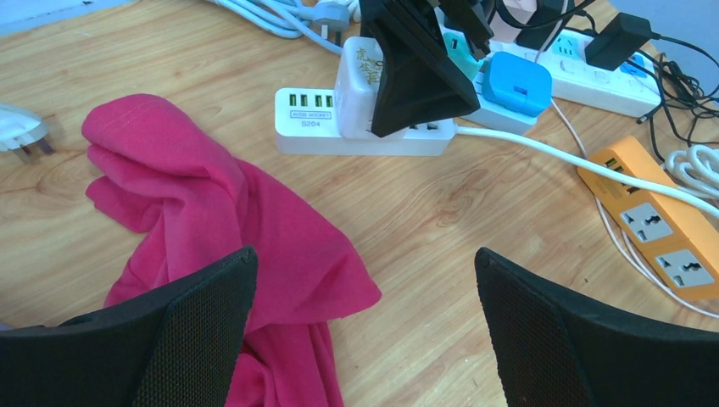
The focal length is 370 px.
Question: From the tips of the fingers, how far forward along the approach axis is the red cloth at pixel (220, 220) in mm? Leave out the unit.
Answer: 41

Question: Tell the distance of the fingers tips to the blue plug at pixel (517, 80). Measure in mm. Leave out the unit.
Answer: 287

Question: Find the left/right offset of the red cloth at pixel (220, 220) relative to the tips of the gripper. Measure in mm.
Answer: 81 to the left

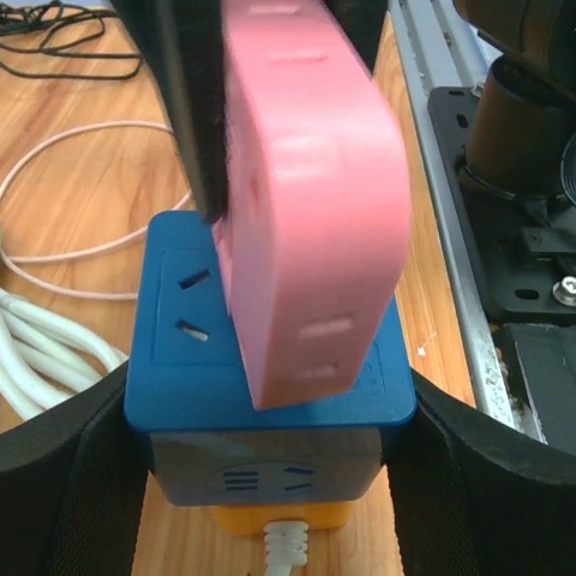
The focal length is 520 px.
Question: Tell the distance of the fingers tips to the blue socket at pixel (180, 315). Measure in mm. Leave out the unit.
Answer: 45

